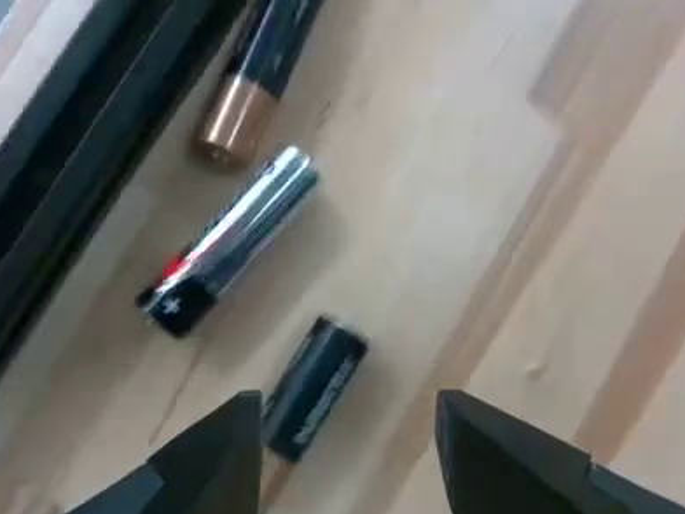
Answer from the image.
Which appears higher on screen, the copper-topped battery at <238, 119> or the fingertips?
The copper-topped battery at <238, 119>
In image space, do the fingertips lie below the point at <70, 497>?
No
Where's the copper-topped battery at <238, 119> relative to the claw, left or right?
Left
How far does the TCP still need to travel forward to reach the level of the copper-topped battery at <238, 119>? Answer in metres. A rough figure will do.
Approx. 0.03 metres
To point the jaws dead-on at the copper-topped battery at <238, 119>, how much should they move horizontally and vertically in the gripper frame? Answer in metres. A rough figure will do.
Left 0.03 metres, up 0.05 metres
